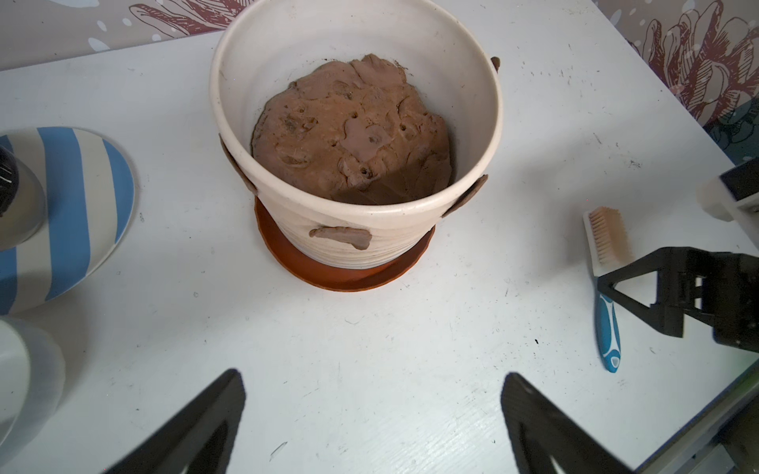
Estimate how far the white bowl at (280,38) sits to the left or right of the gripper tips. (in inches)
left 3.1 inches
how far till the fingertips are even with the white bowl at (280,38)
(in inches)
around 8.1 inches
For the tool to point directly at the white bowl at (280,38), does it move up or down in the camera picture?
up
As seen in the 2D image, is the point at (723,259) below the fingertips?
no
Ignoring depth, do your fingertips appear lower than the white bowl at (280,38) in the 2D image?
yes
